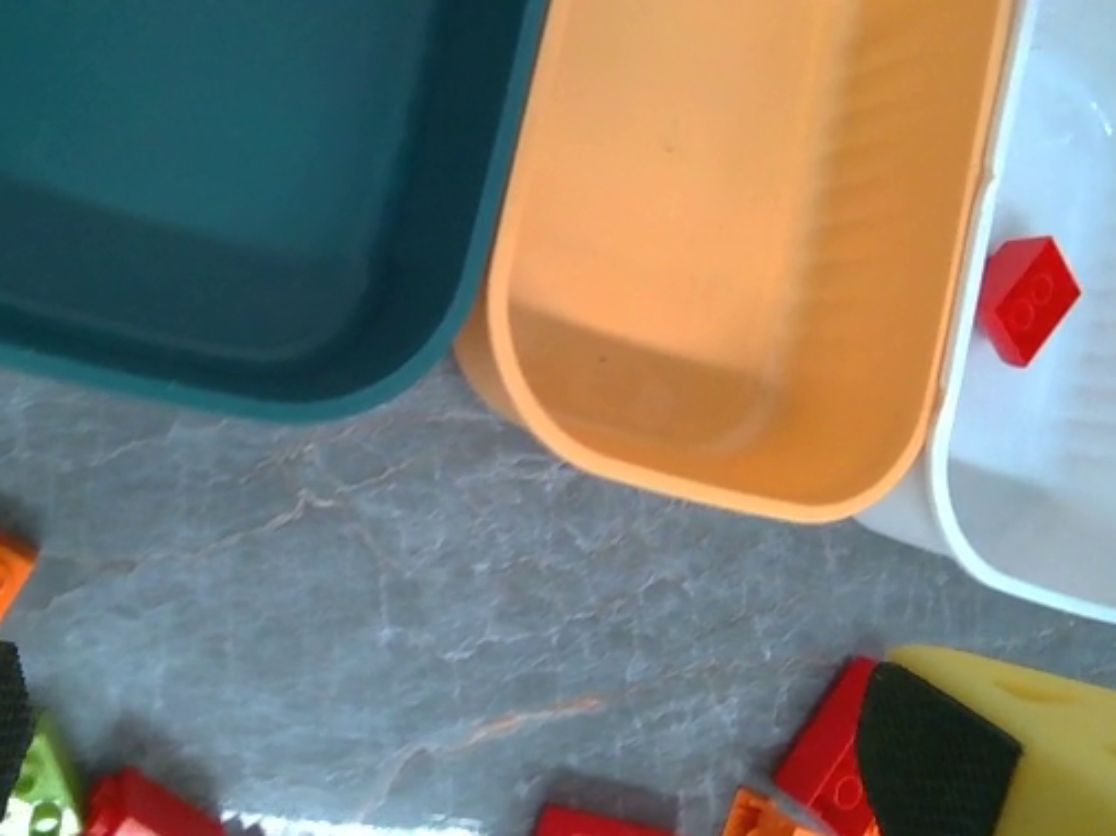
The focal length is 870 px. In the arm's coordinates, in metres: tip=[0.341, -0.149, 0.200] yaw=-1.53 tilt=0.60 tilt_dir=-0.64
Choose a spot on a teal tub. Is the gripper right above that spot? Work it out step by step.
Teal tub: at (179, 98)
Going straight down, the gripper lands at: (214, 482)
Gap right in the image ≈ -0.008 m
Gap up in the image ≈ 0.117 m
Image right, in the arm's axes = (cos(yaw), sin(yaw)) = (cos(-1.53), sin(-1.53)) = (0.041, -0.999)
Image up, in the arm's axes = (-sin(yaw), cos(yaw)) = (0.999, 0.041)
Move = gap right * image right + gap up * image up = -0.008 * (0.041, -0.999) + 0.117 * (0.999, 0.041) = (0.117, 0.013) m
Goal = tip + move = (0.341, -0.149) + (0.117, 0.013) = (0.458, -0.136) m
Length of the move = sqrt(0.117^2 + 0.013^2) = 0.118 m
Lined up (within 0.02 m)? 0.118 >= 0.02, so no
